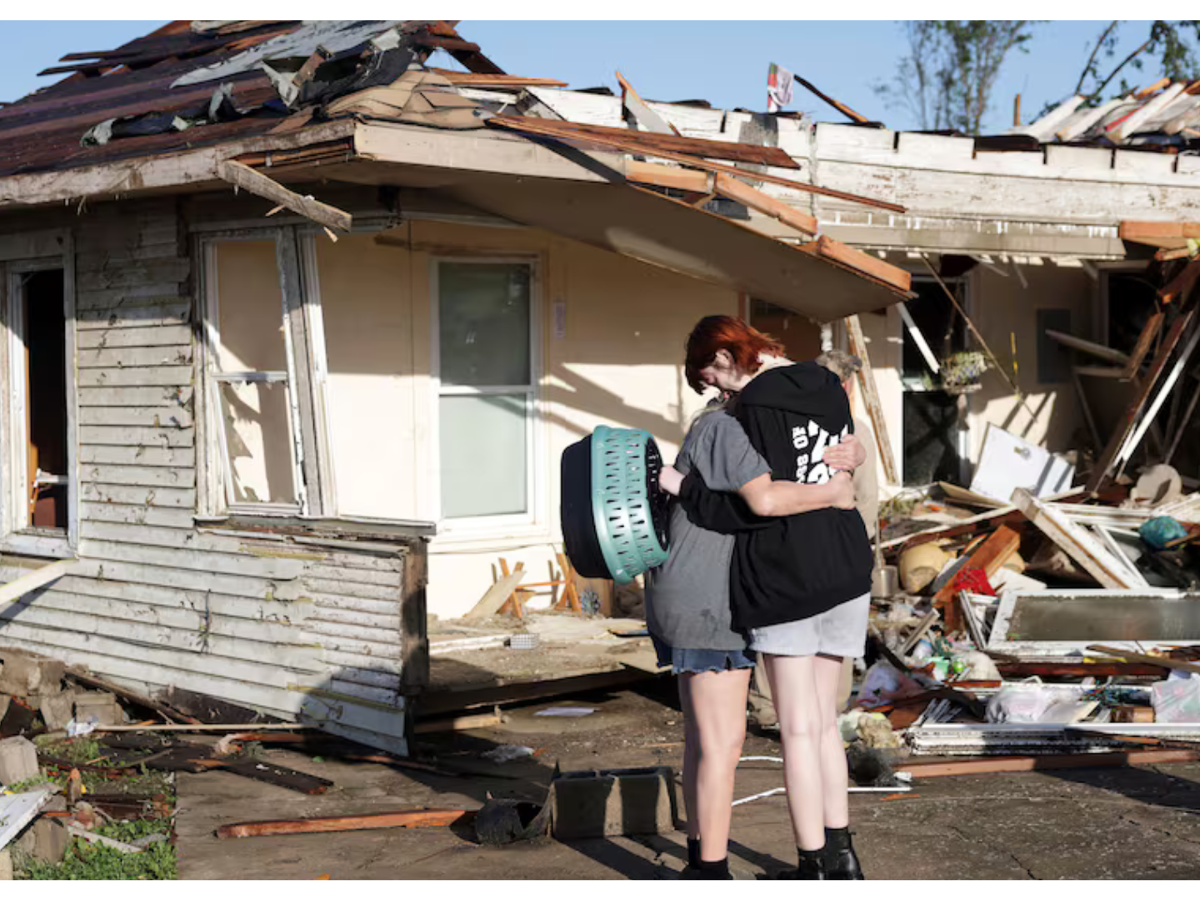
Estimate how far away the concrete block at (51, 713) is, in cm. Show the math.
Edge pixels: (33, 701), (75, 701)
Actual size: about 25.1 cm
Size in the image = 75 - 33 = 42 px
Focal length: about 1440 px
Depth = focal length * actual size / size in the image = 1440 * 25.1 / 42 = 860.6 cm
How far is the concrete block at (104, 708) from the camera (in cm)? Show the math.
Edge pixels: (73, 713), (126, 713)
Actual size: about 32.3 cm
Size in the image = 126 - 73 = 53 px
Depth = focal length * actual size / size in the image = 1440 * 32.3 / 53 = 877.6 cm
